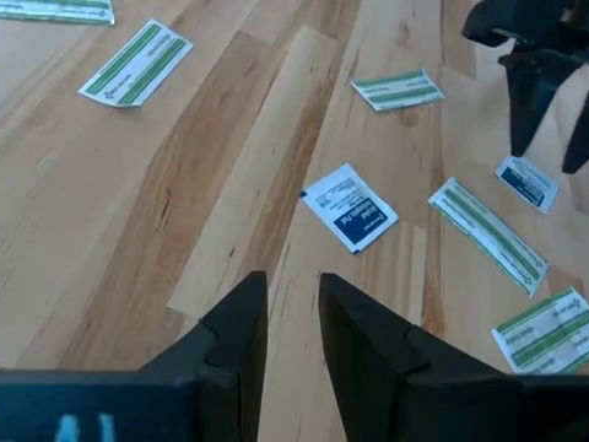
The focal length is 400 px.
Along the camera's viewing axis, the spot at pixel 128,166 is 8.4in out.
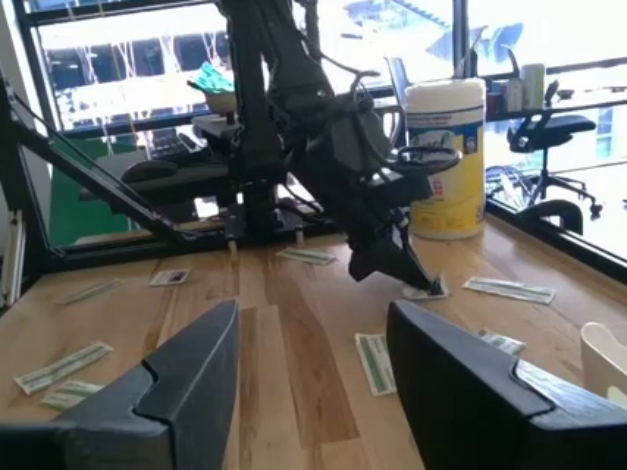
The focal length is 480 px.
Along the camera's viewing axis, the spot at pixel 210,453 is 3.0in out.
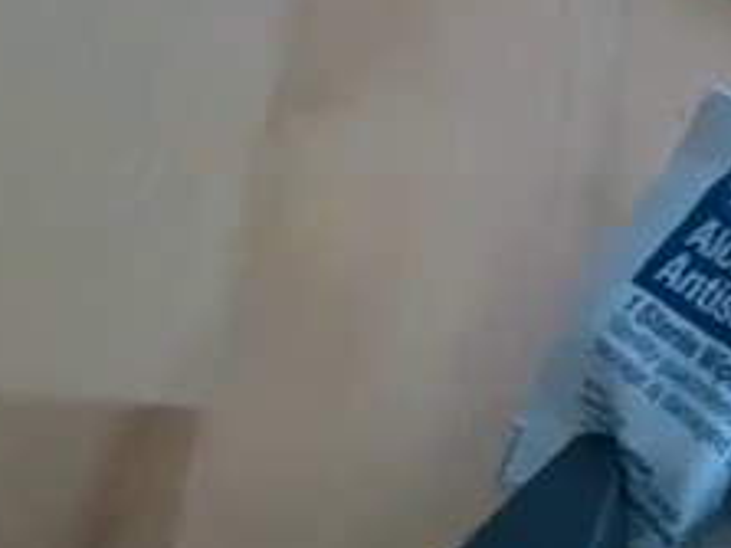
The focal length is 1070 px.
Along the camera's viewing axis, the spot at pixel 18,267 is 4.7in out.
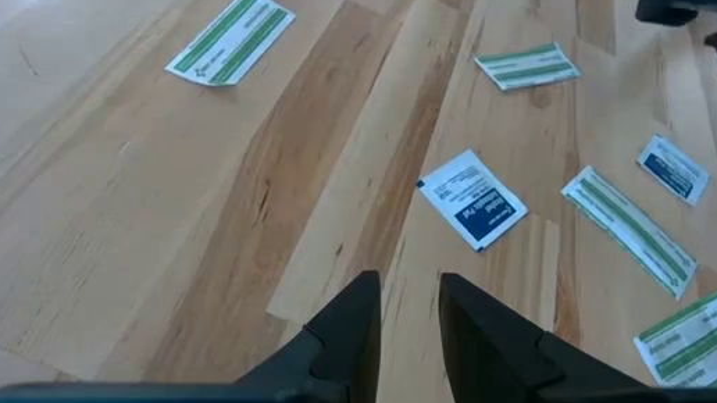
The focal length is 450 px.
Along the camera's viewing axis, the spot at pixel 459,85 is 11.9in out.
